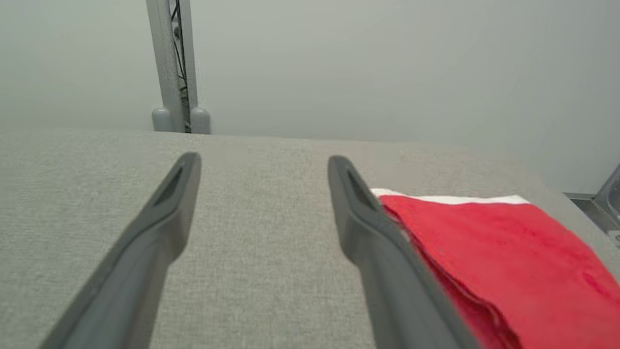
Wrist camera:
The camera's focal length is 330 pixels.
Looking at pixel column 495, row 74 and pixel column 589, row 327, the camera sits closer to pixel column 589, row 327.
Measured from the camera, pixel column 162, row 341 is 17.6 cm away.
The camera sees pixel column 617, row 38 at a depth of 60.4 cm.
